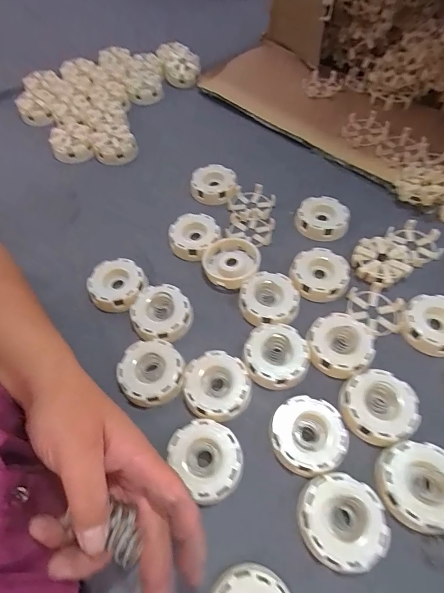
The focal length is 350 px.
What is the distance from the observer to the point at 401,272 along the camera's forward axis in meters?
0.405

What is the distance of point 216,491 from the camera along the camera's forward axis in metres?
0.289

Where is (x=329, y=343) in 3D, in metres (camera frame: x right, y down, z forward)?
(0.112, 0.049, 0.363)

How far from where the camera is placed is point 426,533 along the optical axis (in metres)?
0.278

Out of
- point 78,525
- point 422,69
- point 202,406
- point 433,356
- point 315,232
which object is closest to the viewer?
point 78,525

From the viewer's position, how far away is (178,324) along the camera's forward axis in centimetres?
37.7

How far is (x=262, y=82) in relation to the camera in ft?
2.270

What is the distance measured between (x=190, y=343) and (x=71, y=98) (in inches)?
20.46

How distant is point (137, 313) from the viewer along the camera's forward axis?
1.263 feet

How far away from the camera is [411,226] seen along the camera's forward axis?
17.88 inches

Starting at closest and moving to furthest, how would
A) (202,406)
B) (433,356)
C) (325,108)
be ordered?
(202,406) → (433,356) → (325,108)

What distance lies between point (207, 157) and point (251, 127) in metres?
0.114

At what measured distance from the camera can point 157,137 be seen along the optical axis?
733 millimetres

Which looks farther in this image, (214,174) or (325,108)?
(325,108)

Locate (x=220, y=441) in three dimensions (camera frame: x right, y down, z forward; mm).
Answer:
(-2, 128, 309)

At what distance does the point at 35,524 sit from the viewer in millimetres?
213

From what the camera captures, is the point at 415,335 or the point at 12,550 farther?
the point at 415,335

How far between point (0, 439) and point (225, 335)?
0.228 metres

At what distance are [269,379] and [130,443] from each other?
0.157 m

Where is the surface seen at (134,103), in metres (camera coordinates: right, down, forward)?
(-0.165, -0.364, 0.659)

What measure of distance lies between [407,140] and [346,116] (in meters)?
0.106

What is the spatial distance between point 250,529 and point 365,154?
1.670ft

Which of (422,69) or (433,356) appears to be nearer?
(433,356)
